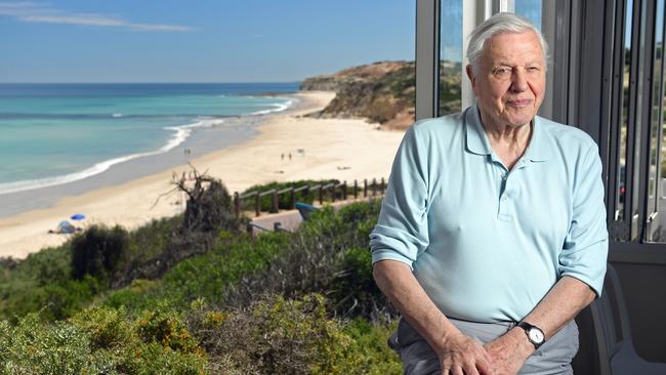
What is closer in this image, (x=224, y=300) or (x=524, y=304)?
(x=524, y=304)

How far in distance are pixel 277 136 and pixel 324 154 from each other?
2.96 m

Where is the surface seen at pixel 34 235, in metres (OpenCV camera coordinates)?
(-7.64, 1.22, 19.09)

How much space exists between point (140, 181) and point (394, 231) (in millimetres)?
23107

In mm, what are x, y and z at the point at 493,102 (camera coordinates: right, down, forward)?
(257, -136, 1197)

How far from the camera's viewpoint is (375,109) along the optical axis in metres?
36.3

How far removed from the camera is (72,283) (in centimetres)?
1165

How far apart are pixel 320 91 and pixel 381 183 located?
2539cm

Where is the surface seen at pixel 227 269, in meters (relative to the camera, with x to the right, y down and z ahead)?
(-0.77, 0.60, 5.47)

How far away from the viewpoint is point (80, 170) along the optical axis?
86.0ft

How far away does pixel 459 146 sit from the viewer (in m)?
1.20

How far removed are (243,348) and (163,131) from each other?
32.0 metres

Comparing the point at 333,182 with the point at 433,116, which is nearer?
the point at 433,116

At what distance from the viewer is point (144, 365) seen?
5.65 ft

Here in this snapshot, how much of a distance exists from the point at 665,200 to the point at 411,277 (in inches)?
53.9

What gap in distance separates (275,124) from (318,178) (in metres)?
12.0

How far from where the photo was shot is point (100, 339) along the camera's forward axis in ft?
6.06

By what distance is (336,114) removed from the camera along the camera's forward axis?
39.5m

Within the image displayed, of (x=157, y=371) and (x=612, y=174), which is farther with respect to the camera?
(x=612, y=174)

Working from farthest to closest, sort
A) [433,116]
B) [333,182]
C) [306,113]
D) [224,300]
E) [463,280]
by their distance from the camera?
[306,113]
[333,182]
[224,300]
[433,116]
[463,280]

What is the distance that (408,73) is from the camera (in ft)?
128

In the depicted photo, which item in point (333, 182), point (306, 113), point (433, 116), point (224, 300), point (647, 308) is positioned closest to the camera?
point (433, 116)

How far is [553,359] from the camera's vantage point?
119 centimetres
